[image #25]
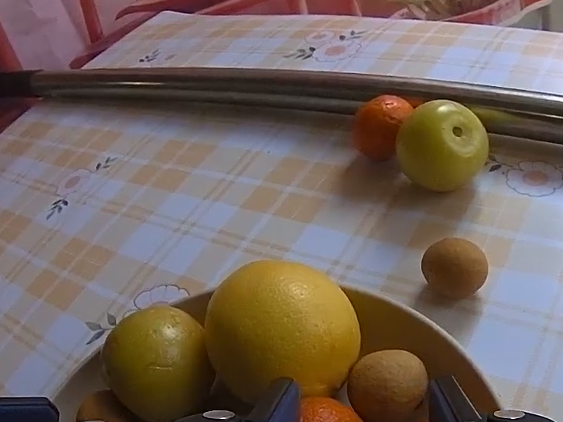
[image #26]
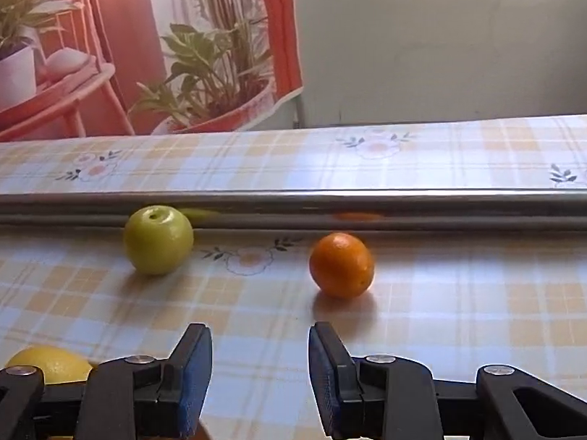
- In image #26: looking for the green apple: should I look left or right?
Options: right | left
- left
